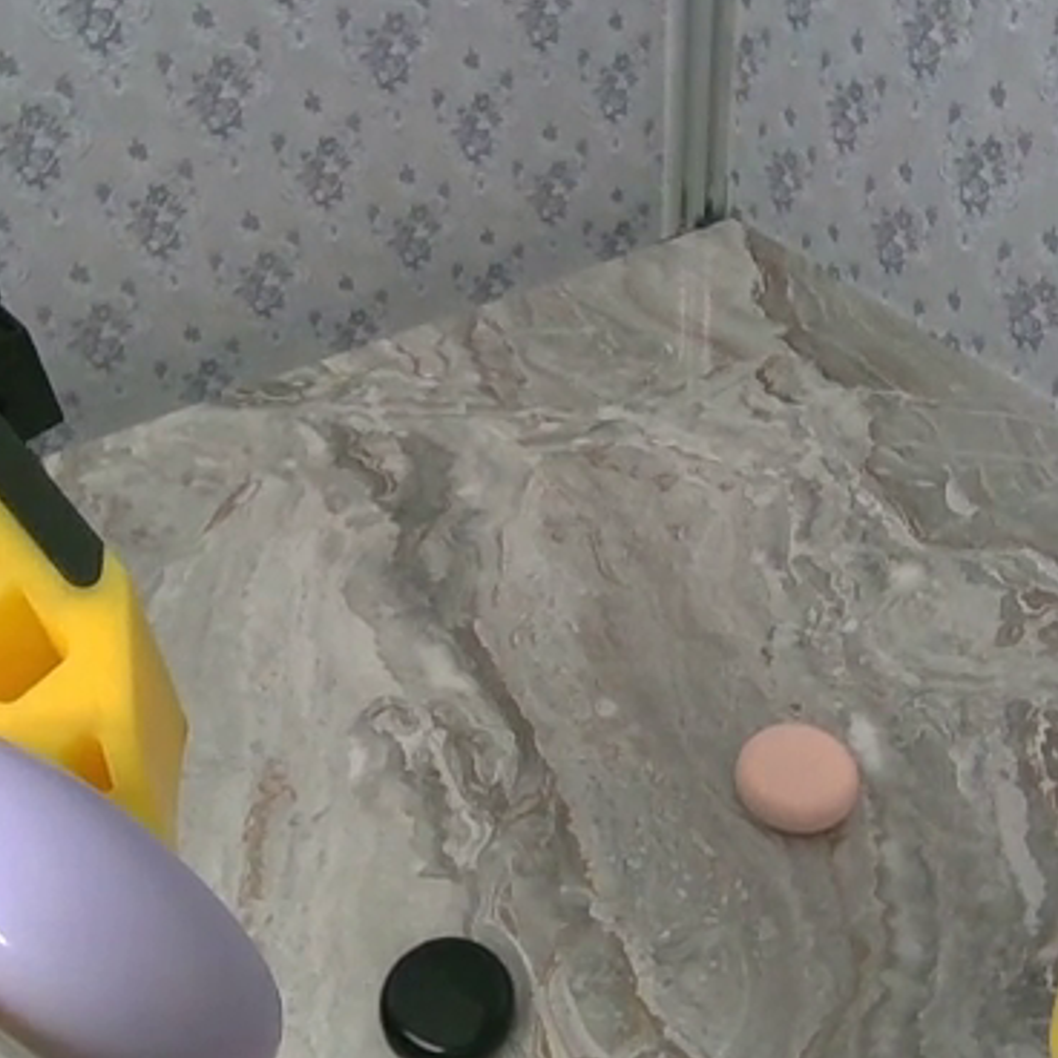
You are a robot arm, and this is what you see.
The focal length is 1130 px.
the depth at the pink round disc at (800, 777)? Answer in a sentence.

The camera is 45.7 centimeters from the pink round disc at (800, 777).

What is the direct line distance between the black round disc at (444, 1004) and the pink round disc at (800, 777)? Tell me briefly.

roughly 16.9 centimeters

How far should the jaws open to grab the pink round disc at (800, 777)? Tell me briefly.

Around 5.0 centimeters across.

Give the depth of the black round disc at (444, 1004) relative to the camera. Answer in a sentence.

The camera is 39.9 centimeters from the black round disc at (444, 1004).

